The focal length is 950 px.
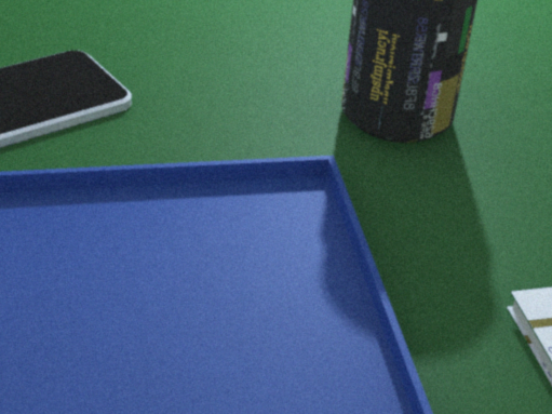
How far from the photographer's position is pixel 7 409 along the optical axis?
1.236ft

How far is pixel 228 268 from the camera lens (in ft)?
1.481

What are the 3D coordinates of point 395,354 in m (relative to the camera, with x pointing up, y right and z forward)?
(-0.063, 0.052, 0.406)

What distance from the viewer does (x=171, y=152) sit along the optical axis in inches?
20.94

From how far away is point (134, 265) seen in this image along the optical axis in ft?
1.475

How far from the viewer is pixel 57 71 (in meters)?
0.580

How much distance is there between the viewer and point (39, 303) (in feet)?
1.396

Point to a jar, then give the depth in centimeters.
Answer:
[409, 37], 50.7 centimeters

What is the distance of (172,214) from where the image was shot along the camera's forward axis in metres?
0.482

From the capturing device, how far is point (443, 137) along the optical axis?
0.561 meters

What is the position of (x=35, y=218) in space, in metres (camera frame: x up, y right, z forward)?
(-0.006, -0.120, 0.473)
